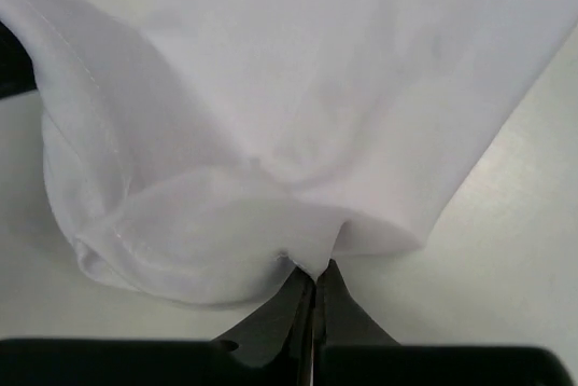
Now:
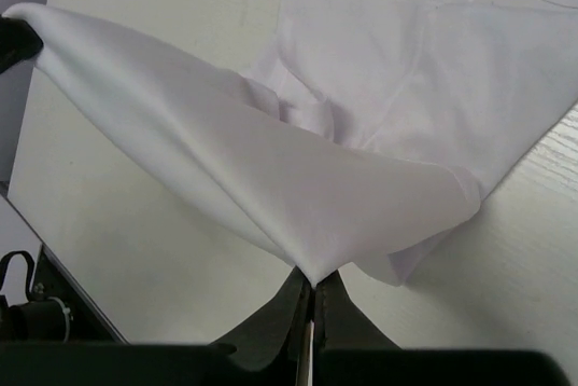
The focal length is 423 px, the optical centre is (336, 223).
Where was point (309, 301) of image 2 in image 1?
on the gripper
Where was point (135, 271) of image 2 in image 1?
out of view
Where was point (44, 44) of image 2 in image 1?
moved
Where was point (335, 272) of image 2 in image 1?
on the gripper
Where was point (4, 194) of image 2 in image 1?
out of view
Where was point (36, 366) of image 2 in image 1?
on the gripper
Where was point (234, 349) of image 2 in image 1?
on the gripper
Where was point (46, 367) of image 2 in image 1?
on the gripper
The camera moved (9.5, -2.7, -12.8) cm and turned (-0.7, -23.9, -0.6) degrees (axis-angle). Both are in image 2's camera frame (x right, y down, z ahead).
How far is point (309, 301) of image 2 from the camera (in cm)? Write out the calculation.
Match in image 1: it moves with the camera, so can't triangulate
Depth by eye ≈ 10.9 cm
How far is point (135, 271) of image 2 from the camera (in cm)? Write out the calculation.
Match in image 1: out of view, so can't triangulate
Depth by eye ≈ 48.5 cm
